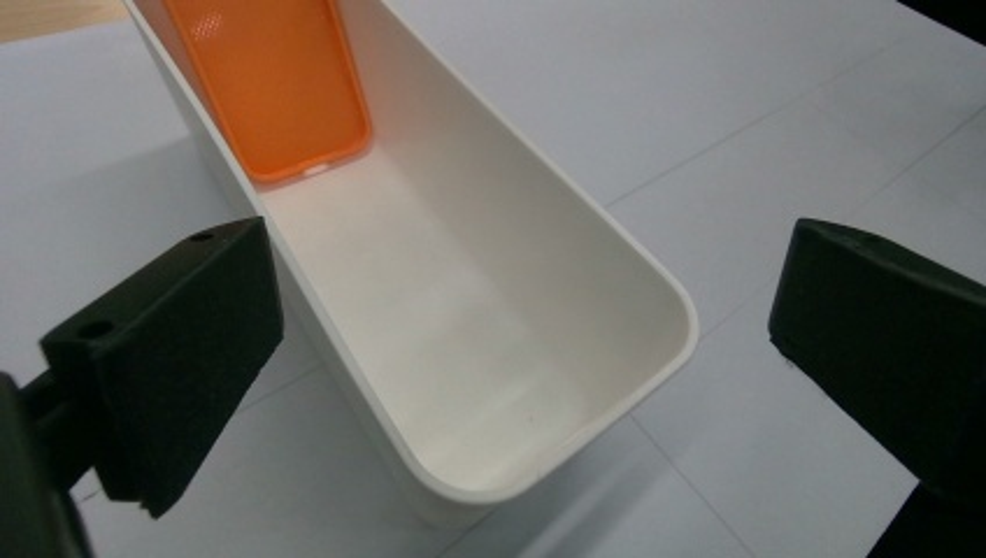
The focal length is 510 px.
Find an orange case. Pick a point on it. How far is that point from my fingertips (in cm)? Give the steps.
Where the fingertips would meet: at (515, 257), depth ≈ 10.8 cm
Orange case: at (266, 45), depth ≈ 25.2 cm
Forward = object depth - fingertip depth = 25.2 - 10.8 = 14.4 cm
Right of the fingertips ≈ -11.9 cm
Down from the fingertips ≈ -11.3 cm
Straight-line distance = √(forward² + right² + down²) = √(14.4² + (-11.9)² + (-11.3)²) = 21.8 cm
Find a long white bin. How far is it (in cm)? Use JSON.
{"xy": [501, 324], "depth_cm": 24.6}
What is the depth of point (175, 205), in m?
0.260
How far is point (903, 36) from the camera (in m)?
0.474
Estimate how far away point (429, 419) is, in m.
0.217
